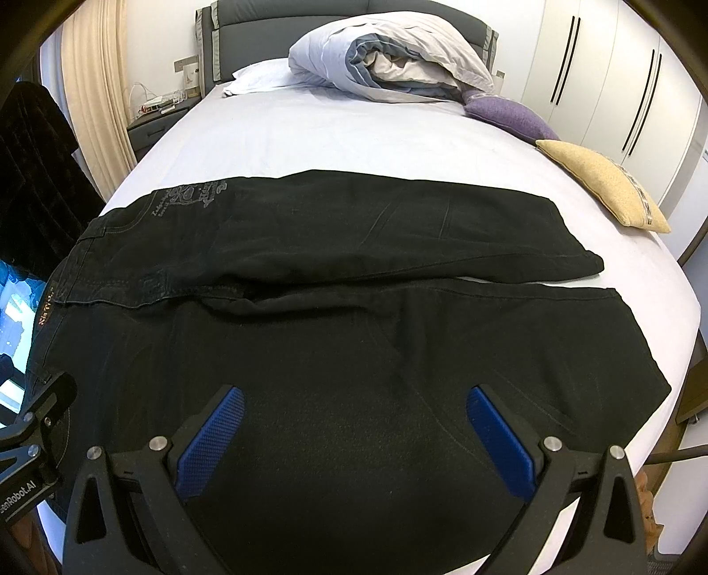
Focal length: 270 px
> Could you estimate how far the spot at (282, 223) is from the camera, in cm?
21.2 cm
> Determine whether the spot at (324, 494) is positioned farther from the camera than the spot at (375, 234). Write 1 for yes and 0 for no.
0
> Would the spot at (534, 323) be farther from the viewpoint than the spot at (228, 167)? Write 1 for yes and 0 for no.
0
> What is the direct line distance between the spot at (228, 167) and the spot at (375, 234), in cm?
24.3 cm
